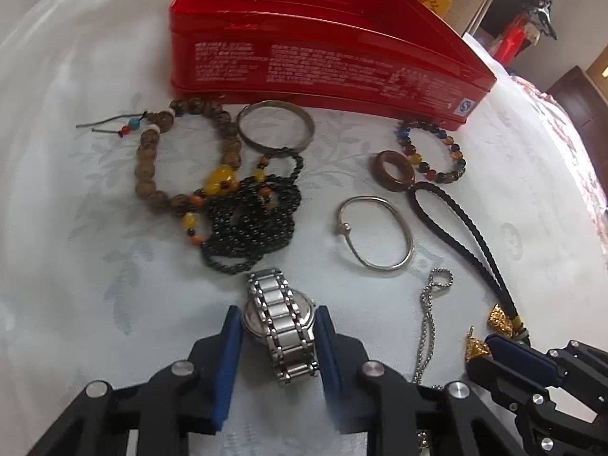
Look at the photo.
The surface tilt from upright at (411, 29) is 2 deg.
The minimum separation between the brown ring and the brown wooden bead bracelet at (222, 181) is 8 cm.
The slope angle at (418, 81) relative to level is 89 deg.
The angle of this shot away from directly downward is 30 deg.
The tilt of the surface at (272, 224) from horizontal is 15 deg.
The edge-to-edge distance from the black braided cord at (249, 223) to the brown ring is 5 cm.
